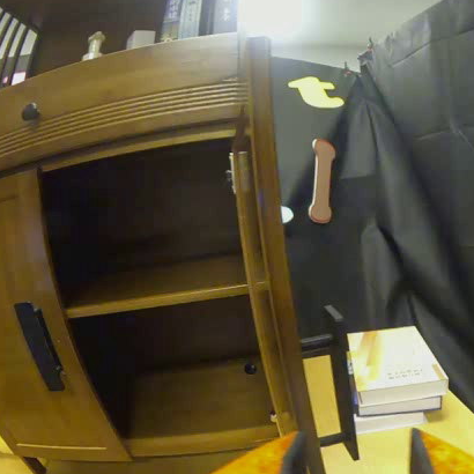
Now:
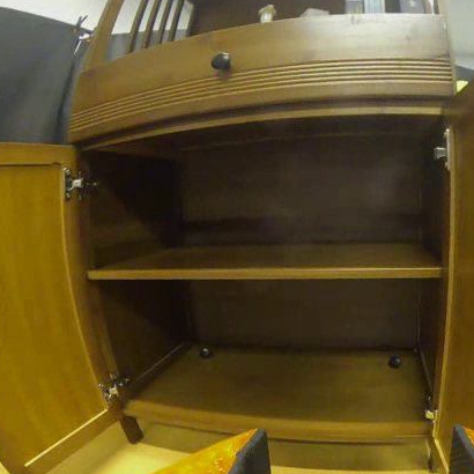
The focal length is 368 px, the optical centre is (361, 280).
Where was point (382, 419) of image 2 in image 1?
[241, 425]
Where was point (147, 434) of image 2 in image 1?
[48, 469]
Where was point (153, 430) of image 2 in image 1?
[52, 466]
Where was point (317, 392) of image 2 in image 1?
[179, 409]
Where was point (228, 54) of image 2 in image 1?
[37, 104]
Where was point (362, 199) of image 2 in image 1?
[189, 217]
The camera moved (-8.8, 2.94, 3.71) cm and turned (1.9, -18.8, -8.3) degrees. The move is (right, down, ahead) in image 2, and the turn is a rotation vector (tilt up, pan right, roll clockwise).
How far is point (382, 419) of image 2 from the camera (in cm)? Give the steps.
Same point in image 1: (241, 425)
Lens distortion: too large to triangulate
Depth by eye: about 52.8 cm
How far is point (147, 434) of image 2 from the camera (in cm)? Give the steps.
Same point in image 1: (48, 469)
Lens distortion: too large to triangulate
Depth by eye: about 58.5 cm
